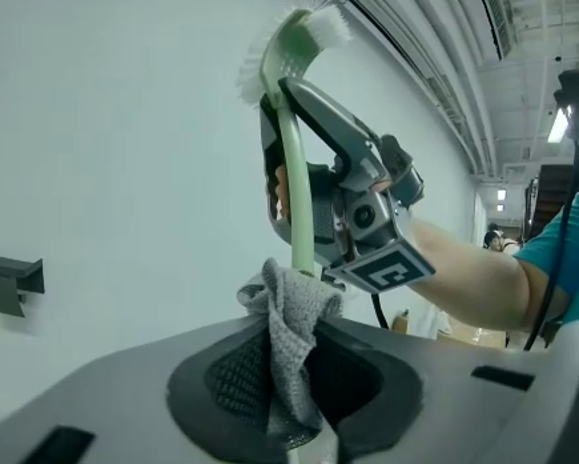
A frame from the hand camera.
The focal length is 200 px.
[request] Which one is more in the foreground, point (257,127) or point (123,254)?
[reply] point (123,254)
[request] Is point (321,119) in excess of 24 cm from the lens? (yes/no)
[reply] no
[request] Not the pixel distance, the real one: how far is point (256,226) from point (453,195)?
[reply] about 258.8 cm
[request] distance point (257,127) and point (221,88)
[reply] about 17.4 cm
